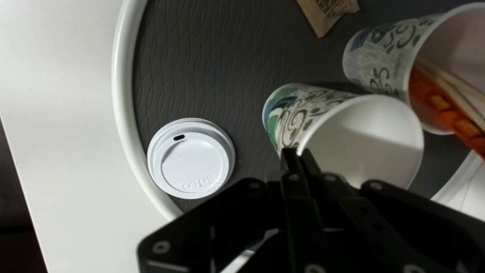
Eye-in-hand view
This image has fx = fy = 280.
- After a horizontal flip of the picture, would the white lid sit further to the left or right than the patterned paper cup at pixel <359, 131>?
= right
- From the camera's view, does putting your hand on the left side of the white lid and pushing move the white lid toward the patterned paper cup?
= yes
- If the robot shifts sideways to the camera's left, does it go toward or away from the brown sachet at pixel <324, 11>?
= away from
